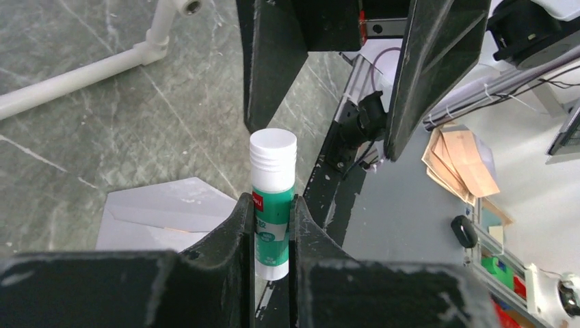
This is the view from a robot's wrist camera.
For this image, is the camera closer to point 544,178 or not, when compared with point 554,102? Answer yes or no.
No.
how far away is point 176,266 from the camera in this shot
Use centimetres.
~3.3cm.
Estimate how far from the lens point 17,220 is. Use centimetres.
~34.9cm.
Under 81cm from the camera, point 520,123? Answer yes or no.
No.
